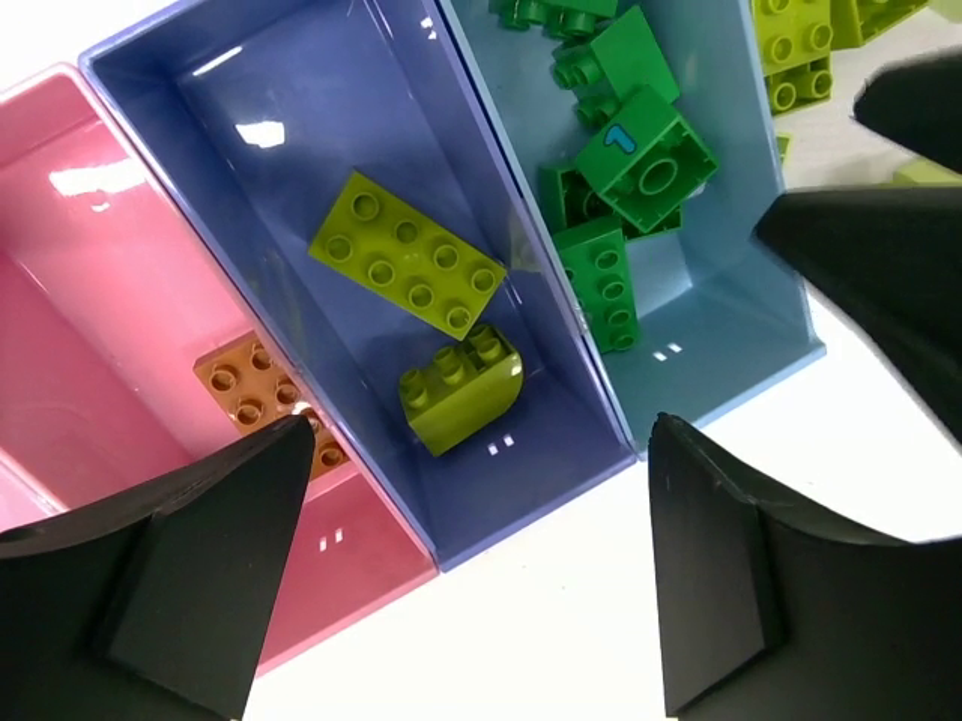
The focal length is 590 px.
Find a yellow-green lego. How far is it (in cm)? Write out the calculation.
Pixel: (382, 244)
Opposite edges: (331, 212), (487, 303)
Apparent size = sqrt((487 - 331)^2 + (303 - 212)^2) = 181 px
True size: about 6.2 cm
Distance = focal length * true size / apparent size = 590 * 6.2 / 181 = 20.2 cm
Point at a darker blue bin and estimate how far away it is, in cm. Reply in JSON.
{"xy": [251, 101], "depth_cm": 18.9}
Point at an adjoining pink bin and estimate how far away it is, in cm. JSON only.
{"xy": [114, 299], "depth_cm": 20.2}
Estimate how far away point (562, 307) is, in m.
0.171
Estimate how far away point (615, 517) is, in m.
0.303
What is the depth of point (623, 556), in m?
0.315
